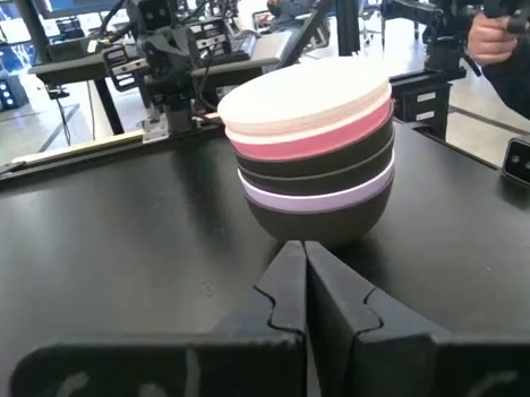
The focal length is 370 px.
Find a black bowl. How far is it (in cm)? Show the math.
Pixel: (333, 227)
Endpoints: (261, 224), (383, 212)
Apparent size = √((383 - 261)² + (224 - 212)²) = 123 px
Actual size ≈ 11.1 cm
Depth = focal length × actual size / apparent size = 370 × 11.1 / 123 = 33.4 cm
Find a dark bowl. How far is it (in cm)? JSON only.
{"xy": [336, 160], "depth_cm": 28.3}
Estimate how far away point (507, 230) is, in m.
0.36
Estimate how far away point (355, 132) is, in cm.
27.8
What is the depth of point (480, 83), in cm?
338.4
